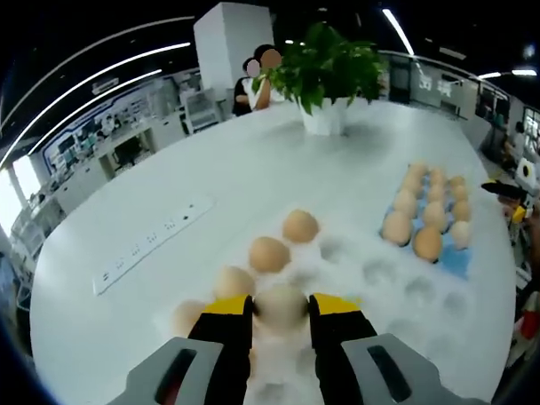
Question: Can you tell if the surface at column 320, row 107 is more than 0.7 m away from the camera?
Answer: no

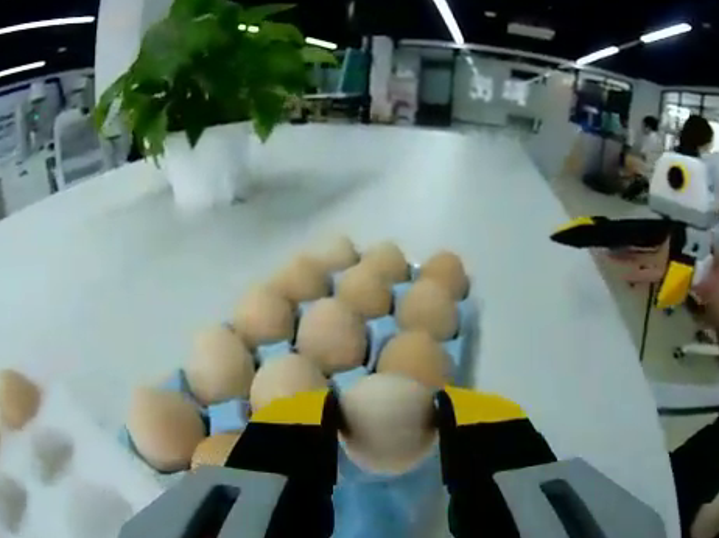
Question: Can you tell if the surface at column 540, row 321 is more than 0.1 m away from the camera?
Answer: yes

